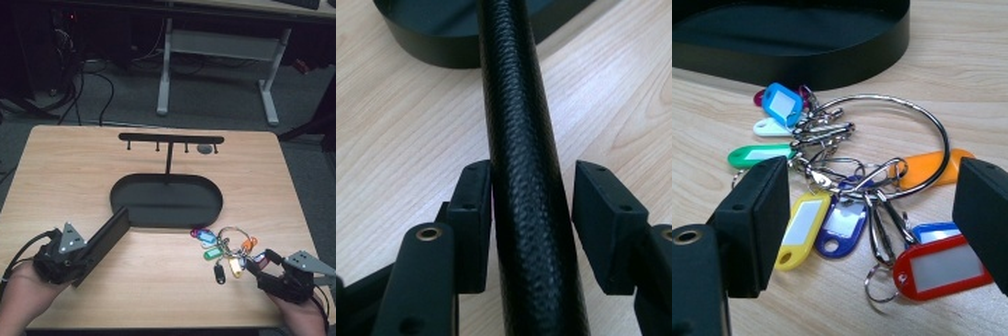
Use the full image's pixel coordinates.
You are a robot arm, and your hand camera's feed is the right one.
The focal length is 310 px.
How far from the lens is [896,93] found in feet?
0.719

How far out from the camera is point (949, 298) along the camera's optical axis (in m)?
0.121

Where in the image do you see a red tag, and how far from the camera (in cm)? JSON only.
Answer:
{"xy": [940, 270], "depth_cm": 11.9}

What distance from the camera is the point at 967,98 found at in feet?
0.667

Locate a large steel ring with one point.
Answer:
[905, 144]

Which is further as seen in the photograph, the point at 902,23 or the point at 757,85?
the point at 757,85

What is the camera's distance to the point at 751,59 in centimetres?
23.2

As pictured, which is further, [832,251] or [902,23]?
[902,23]

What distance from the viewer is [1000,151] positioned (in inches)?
6.60

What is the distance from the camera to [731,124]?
222 millimetres

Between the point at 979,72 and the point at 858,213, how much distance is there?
0.497 feet

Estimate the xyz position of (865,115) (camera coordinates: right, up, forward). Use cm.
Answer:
(1.8, 3.6, 20.6)

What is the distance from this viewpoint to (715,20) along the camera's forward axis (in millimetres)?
367

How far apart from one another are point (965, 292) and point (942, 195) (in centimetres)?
4.9

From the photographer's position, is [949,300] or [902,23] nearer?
[949,300]

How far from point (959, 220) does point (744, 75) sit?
0.696ft

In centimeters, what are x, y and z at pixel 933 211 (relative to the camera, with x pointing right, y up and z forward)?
(4.6, -2.2, 14.8)

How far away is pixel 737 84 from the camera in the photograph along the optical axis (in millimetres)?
258
